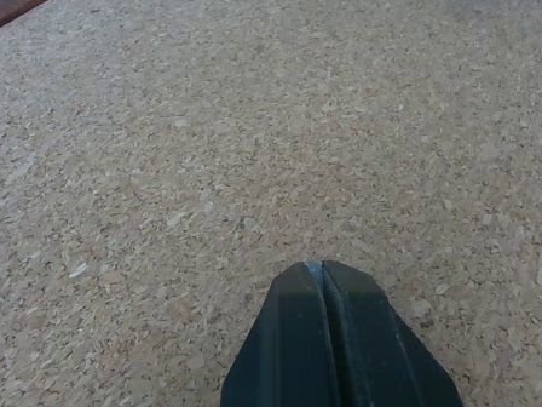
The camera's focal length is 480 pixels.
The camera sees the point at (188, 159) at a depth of 0.132 meters.
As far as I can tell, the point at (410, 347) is 0.071 meters from the camera.
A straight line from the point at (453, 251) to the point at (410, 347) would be 0.044 meters long.
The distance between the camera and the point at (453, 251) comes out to 0.108 meters.
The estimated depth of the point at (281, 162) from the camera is 0.129 meters.
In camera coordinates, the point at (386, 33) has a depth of 0.167 meters.
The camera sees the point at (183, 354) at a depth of 0.096 meters.
